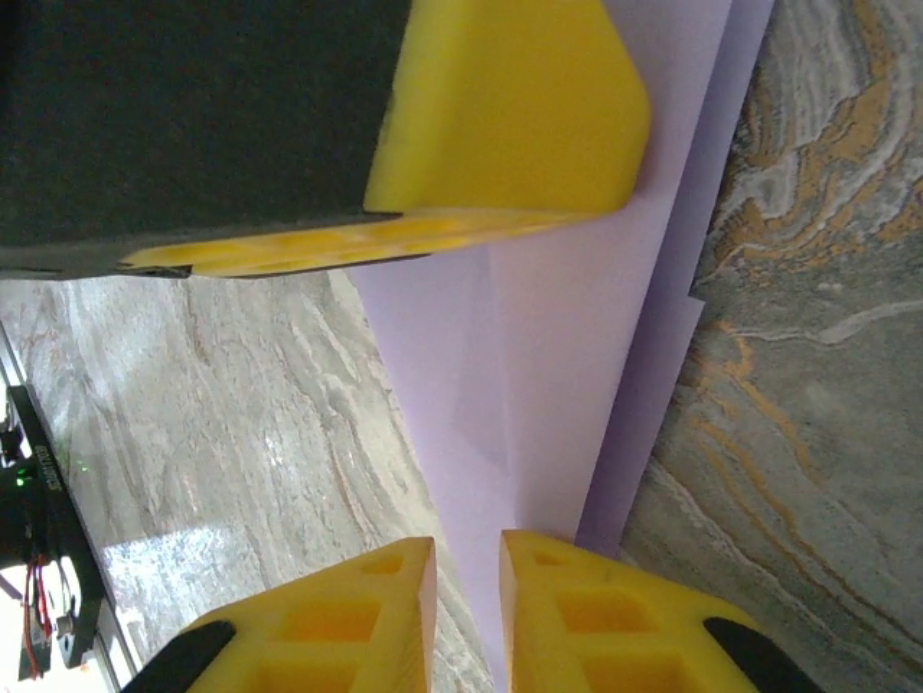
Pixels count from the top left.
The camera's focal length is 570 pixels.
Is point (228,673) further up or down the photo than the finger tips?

down

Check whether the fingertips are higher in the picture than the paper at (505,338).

no

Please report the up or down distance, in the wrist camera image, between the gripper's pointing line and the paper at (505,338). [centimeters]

up 2.8 centimeters

